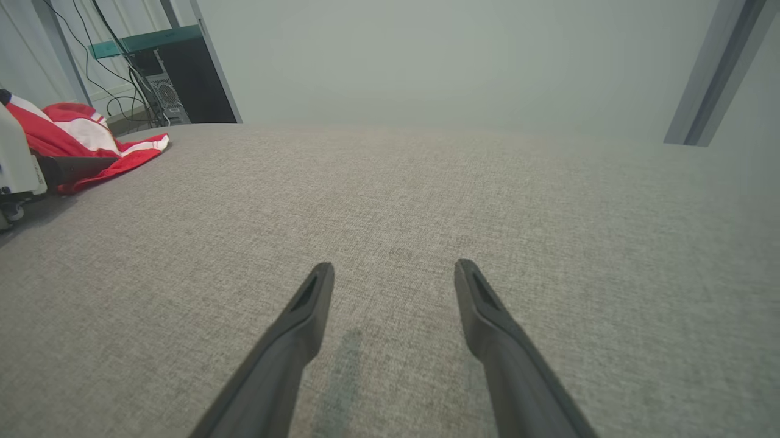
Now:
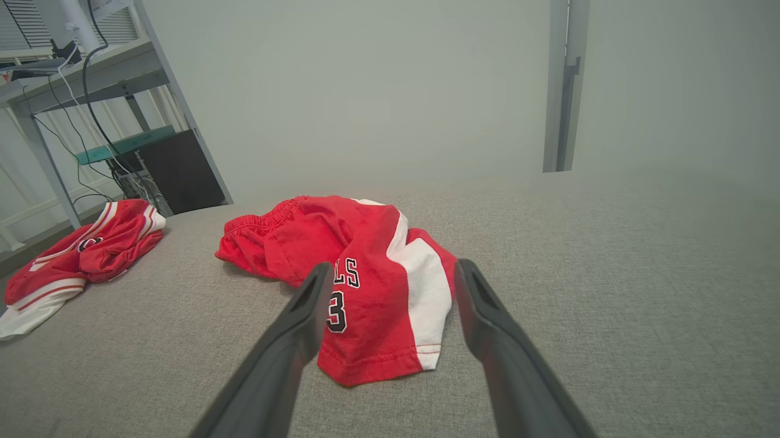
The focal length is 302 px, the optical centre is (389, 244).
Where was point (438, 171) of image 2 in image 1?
[504, 119]
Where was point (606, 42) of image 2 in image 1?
out of view
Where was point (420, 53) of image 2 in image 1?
out of view
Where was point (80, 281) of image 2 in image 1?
out of view
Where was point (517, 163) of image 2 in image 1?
[626, 124]
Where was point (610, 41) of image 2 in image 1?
out of view
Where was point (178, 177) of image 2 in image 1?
[203, 87]
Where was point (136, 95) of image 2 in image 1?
out of view
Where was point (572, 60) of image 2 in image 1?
out of view
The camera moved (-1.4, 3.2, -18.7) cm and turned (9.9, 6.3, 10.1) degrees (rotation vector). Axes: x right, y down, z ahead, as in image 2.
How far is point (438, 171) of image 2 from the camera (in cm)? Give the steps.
In image 1: (504, 119)
Lens distortion: small
With the camera's turn undone = (504, 119) rotated by (-9.9, -6.3, -10.1) degrees = (445, 166)
Parallax in x = 445 − 438 = 7 px, too small to triangulate
Depth by eye ≈ 79.8 cm
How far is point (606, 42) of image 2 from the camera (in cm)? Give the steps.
In image 1: out of view, so can't triangulate
Depth by eye ≈ 58.1 cm
